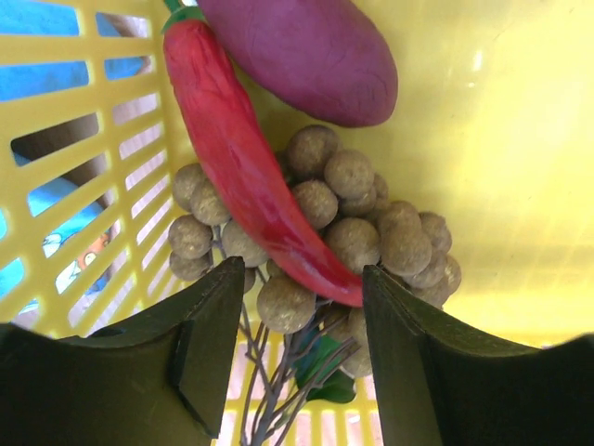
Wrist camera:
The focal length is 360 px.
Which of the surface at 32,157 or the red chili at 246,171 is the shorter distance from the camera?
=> The closer one is the red chili at 246,171.
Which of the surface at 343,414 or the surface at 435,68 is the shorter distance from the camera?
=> The closer one is the surface at 435,68.
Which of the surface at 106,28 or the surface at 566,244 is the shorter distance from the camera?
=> The closer one is the surface at 106,28.
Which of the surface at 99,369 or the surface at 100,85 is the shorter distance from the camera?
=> The closer one is the surface at 99,369.
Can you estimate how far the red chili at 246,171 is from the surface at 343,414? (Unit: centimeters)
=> Approximately 15.9 centimetres.
